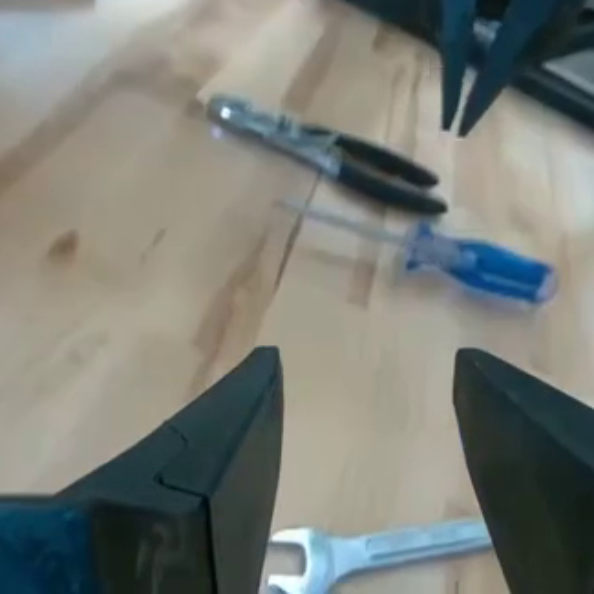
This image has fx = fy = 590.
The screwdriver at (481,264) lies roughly 0.22m from the fingertips.
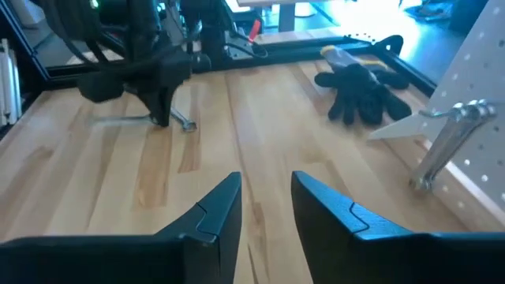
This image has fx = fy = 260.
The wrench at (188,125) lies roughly 0.33m from the fingertips.
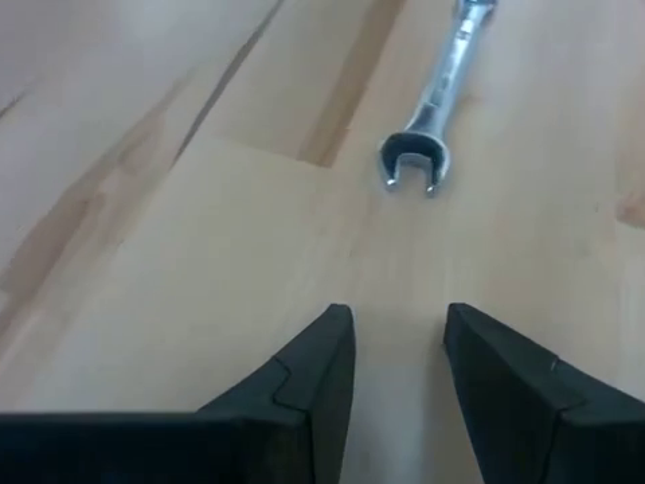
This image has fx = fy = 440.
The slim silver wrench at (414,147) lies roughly 0.05m from the fingertips.
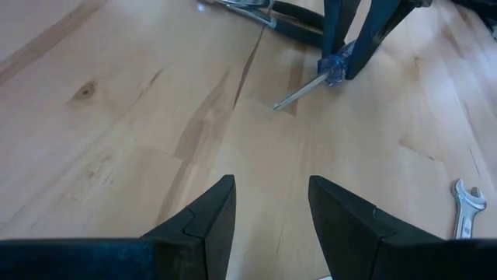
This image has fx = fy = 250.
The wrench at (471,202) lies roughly 0.17m from the fingertips.
